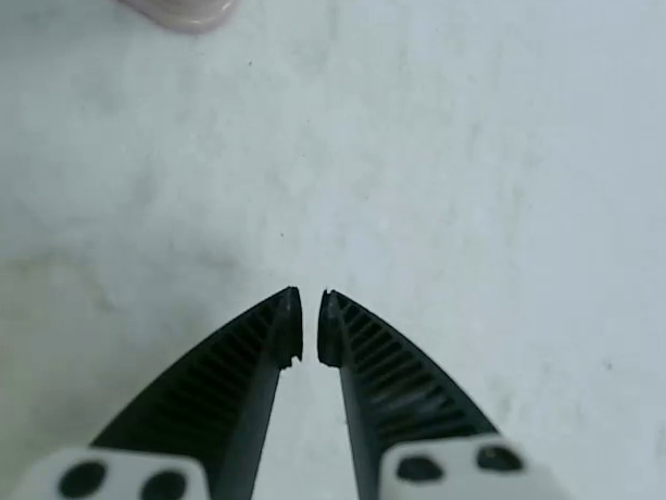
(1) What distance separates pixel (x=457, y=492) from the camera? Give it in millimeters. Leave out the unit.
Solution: 72
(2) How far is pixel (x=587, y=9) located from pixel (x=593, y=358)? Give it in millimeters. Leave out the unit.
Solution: 193
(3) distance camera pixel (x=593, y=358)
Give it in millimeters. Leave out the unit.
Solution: 251
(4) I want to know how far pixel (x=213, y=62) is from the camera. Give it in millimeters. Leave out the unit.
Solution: 194
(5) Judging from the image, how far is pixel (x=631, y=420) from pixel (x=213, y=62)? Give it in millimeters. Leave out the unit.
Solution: 267
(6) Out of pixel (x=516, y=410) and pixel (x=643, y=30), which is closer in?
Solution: pixel (x=516, y=410)
